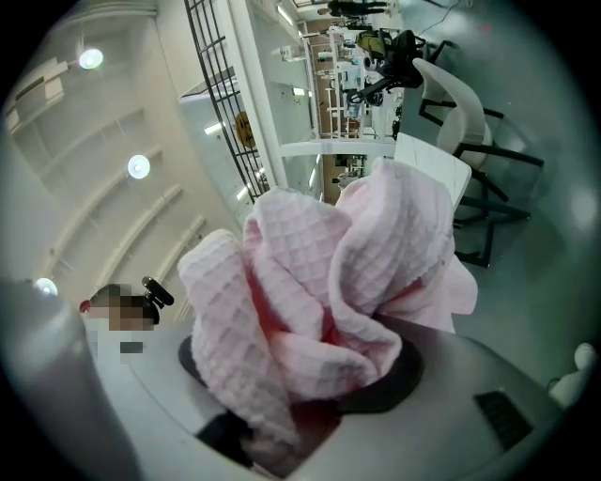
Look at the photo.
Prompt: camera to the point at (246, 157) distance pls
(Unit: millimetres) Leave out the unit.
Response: 3349

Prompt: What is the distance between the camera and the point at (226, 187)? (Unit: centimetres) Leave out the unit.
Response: 561.1

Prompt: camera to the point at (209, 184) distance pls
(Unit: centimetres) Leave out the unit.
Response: 402.6

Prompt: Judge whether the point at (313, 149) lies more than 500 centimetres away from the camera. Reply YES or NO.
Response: NO.

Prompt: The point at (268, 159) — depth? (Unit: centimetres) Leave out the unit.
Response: 289.1

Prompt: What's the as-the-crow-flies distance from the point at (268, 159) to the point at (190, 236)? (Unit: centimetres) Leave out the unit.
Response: 395.8

